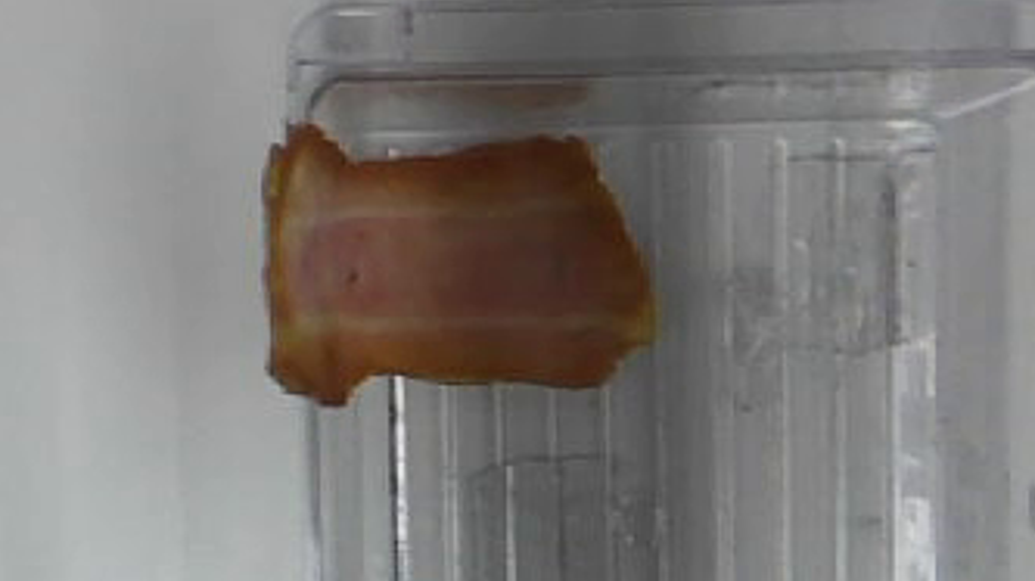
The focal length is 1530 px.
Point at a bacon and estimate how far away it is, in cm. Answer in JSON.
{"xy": [480, 262], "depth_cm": 30.5}
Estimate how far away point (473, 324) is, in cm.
30.6
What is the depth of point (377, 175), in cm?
30.1
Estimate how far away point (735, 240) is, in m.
0.307
